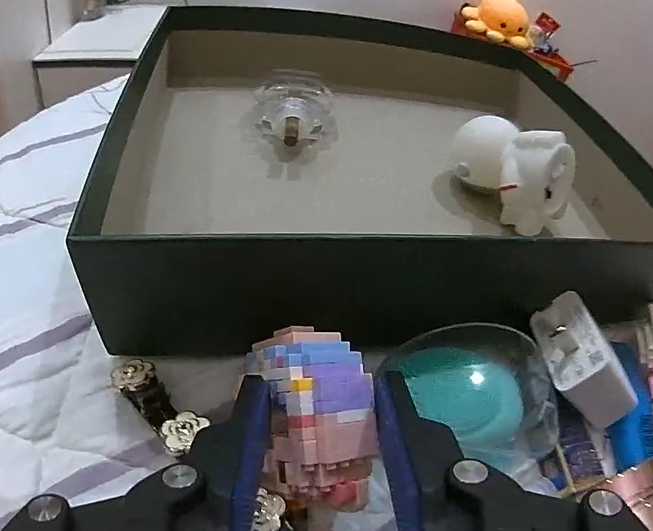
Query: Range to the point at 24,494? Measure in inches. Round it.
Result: 4 inches
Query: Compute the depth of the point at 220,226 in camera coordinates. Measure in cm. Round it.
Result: 20 centimeters
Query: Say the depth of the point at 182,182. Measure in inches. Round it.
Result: 8 inches
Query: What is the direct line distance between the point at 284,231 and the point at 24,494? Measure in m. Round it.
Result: 0.15 meters
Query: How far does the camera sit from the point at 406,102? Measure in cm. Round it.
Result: 32 centimeters
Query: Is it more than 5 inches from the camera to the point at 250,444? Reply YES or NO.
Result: NO
